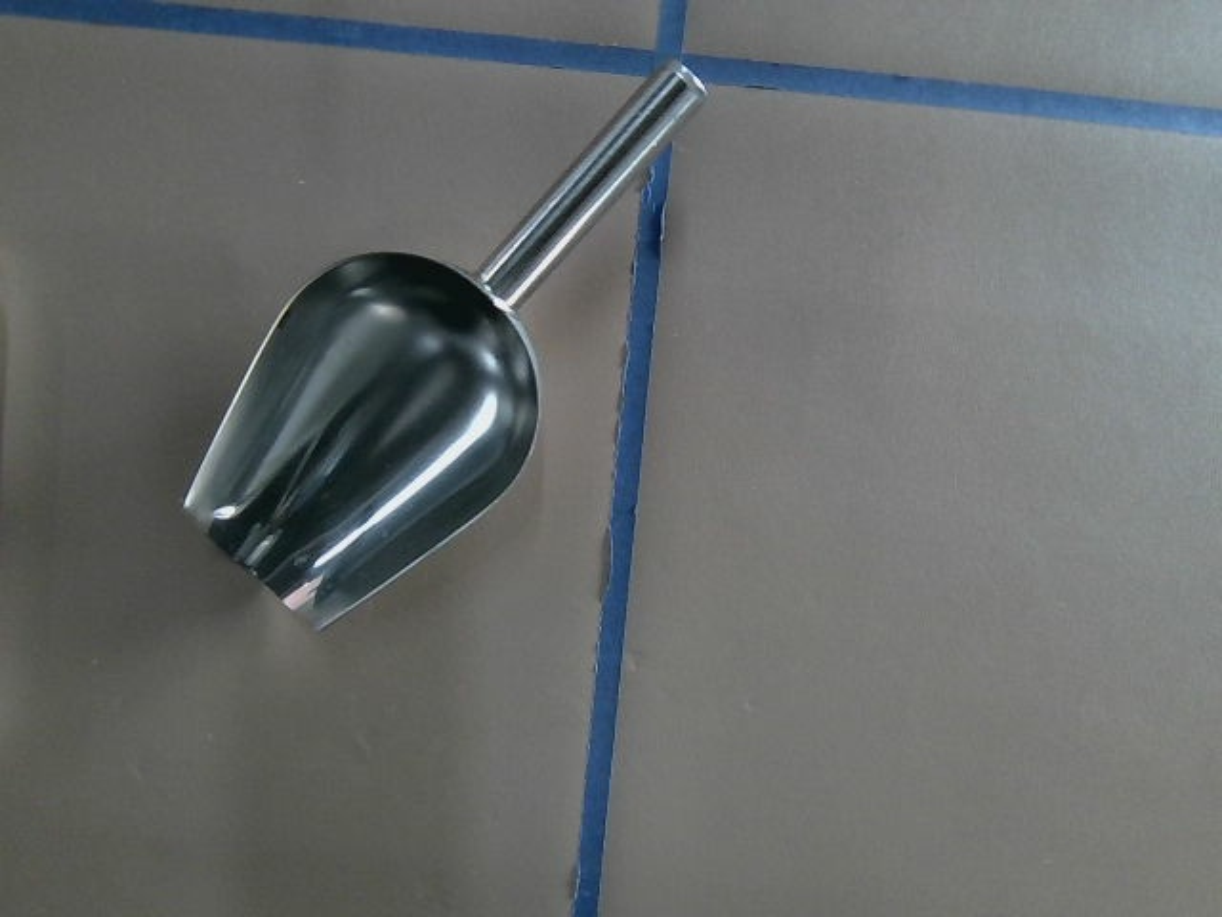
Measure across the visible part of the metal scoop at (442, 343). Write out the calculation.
Physical size ~ 23.3 cm
Opposite edges: (247, 569), (683, 65)
Size in pixels = sqrt((683 - 247)**2 + (569 - 65)**2) = 666 px
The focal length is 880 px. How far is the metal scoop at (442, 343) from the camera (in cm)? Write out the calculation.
Distance = focal length * physical size / size in pixels = 880 * 23.3 / 666 = 30.8 cm
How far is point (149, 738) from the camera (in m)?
0.347
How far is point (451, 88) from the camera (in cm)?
33.1
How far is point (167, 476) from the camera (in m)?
0.340
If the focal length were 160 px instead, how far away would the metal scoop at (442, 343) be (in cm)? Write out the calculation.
Distance = focal length * physical size / size in pixels = 160 * 23.3 / 666 = 5.6 cm
